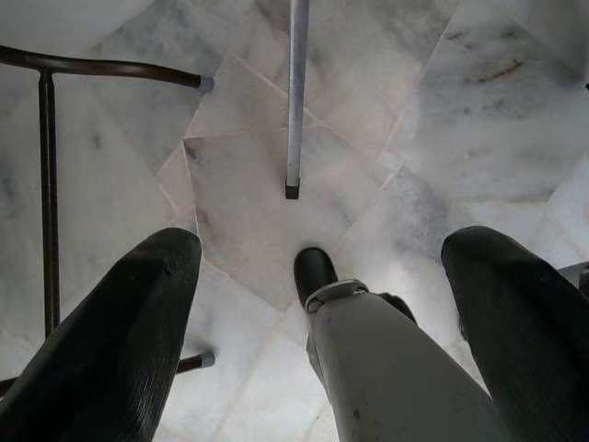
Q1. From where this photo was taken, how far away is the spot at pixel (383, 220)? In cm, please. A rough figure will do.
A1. 61 centimetres

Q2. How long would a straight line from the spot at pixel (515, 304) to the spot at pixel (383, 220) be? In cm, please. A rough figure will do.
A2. 55 centimetres

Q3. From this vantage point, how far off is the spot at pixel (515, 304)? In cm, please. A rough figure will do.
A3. 7 centimetres

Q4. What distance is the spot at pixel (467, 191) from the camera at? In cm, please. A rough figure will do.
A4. 62 centimetres

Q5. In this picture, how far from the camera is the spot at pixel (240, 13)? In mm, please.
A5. 599 millimetres

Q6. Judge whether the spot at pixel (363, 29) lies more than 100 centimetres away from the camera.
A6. No

